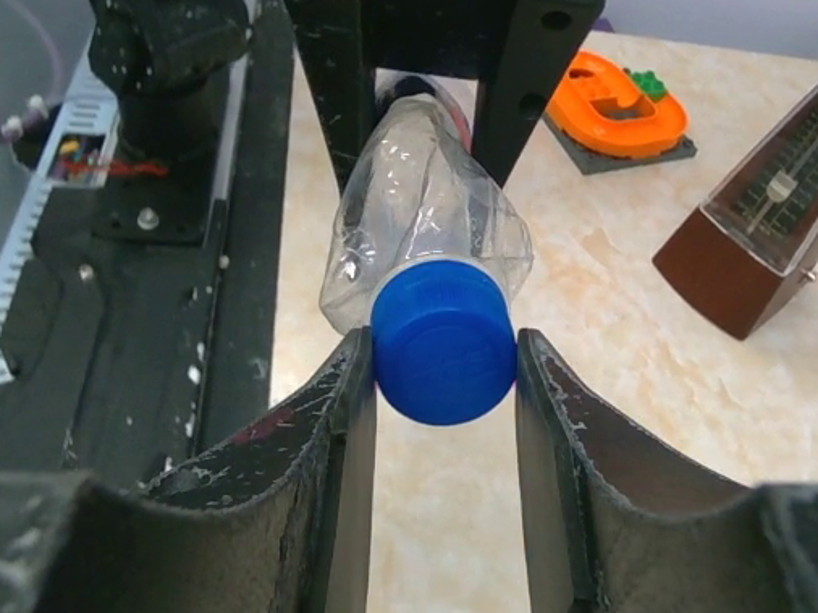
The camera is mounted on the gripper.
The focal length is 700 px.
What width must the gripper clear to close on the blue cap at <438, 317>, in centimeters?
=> ~2.8 cm.
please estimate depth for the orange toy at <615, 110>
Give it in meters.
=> ~0.647 m.
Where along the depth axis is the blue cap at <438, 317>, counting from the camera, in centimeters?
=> ~13.4 cm.
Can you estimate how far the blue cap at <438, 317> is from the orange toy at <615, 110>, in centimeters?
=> ~55.1 cm.
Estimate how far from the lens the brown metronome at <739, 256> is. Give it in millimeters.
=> ~491 mm.
